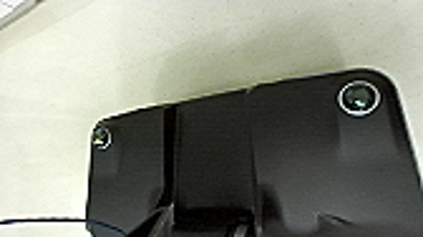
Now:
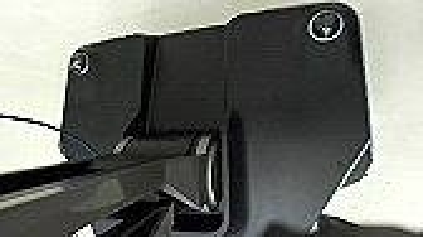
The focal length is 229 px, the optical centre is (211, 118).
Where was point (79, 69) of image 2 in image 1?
[101, 144]
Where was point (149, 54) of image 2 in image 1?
[169, 124]
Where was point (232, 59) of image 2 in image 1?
[258, 135]
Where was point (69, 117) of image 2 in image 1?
[94, 195]
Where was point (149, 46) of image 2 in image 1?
[169, 116]
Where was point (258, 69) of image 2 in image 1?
[287, 146]
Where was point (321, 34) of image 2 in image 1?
[354, 107]
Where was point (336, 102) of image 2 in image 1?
[382, 182]
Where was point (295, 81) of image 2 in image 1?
[332, 159]
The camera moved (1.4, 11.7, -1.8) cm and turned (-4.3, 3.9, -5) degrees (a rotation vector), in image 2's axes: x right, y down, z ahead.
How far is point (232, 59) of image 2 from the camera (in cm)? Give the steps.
Same point in image 1: (258, 135)
Lens distortion: small
Corrected for the turn = (258, 135) rotated by (4.3, -3.9, 5) degrees = (241, 121)
Parallax in y = 121 − 59 = 62 px
Pixels from centre = 121 − 118 = 3 px
Depth = (focal length × move down − pixels from centre × move ahead) ÷ parallax = (229 × 11.7 − 3 × (-1.8)) ÷ 62 = (2679.3 − (-5.4)) ÷ 62 = 2684.7 ÷ 62 = 43.3 cm
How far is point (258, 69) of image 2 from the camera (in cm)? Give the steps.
Same point in image 1: (287, 146)
Lens distortion: small
Corrected for the turn = (287, 146) rotated by (4.3, -3.9, 5) degrees = (268, 134)
Parallax in y = 134 − 69 = 65 px
Pixels from centre = 134 − 118 = 16 px
Depth = (focal length × move down − pixels from centre × move ahead) ÷ parallax = (229 × 11.7 − 16 × (-1.8)) ÷ 65 = (2679.3 − (-28.8)) ÷ 65 = 2708.1 ÷ 65 = 41.7 cm
